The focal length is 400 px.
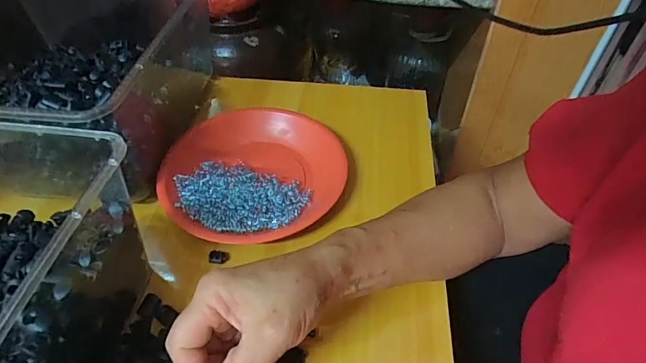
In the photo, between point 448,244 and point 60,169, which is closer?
point 448,244

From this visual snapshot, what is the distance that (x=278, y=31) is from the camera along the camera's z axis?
1.20 m

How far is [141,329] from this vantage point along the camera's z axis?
33.2 cm

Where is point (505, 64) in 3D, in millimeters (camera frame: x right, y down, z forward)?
(314, -201, 695)

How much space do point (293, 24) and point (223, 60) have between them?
0.28 m

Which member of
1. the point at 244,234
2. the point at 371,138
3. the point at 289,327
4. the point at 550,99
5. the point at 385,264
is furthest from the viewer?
the point at 550,99

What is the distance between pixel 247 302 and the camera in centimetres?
23.8

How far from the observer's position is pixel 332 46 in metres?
1.30

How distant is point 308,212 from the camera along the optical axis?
1.333 ft

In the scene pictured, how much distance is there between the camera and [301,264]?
0.852ft

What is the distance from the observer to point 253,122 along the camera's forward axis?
0.49 m

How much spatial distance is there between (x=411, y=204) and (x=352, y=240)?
0.09 metres

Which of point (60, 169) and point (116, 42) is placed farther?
point (116, 42)

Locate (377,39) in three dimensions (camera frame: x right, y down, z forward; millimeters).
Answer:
(175, -457, 1302)

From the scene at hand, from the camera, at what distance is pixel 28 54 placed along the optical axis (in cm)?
59.7

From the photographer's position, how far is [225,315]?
240 mm

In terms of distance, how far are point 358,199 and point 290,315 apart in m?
0.22

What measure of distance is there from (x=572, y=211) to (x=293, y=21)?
3.578 ft

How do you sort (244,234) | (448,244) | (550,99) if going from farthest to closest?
(550,99) → (244,234) → (448,244)

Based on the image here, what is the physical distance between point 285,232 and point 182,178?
0.13m

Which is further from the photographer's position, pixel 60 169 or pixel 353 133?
pixel 353 133

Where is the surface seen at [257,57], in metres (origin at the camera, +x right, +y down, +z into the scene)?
(-0.206, -0.391, 1.273)

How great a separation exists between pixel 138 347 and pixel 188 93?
12.13 inches
